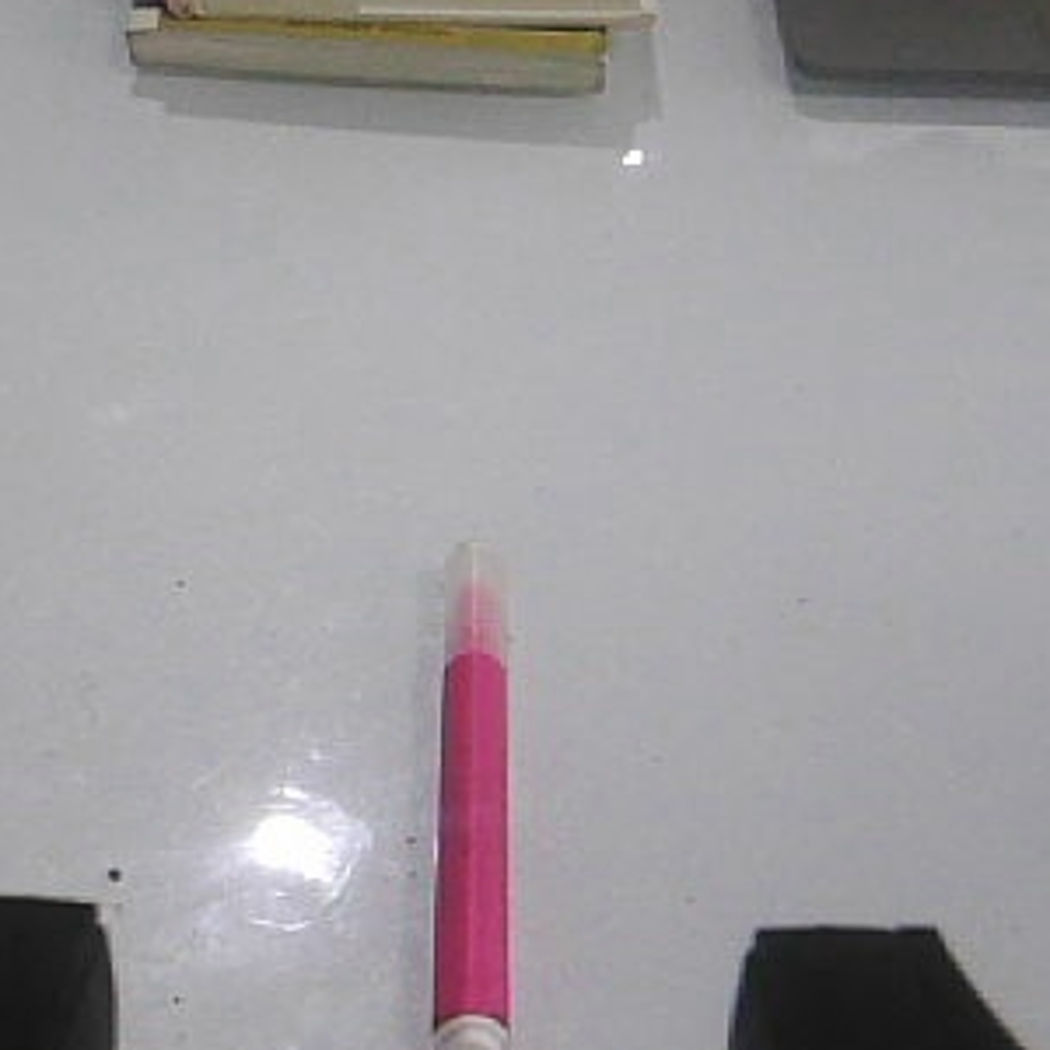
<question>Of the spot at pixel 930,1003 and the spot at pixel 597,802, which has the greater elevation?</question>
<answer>The spot at pixel 930,1003 is higher.</answer>
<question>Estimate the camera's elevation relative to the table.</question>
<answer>It's 0.33m up.</answer>
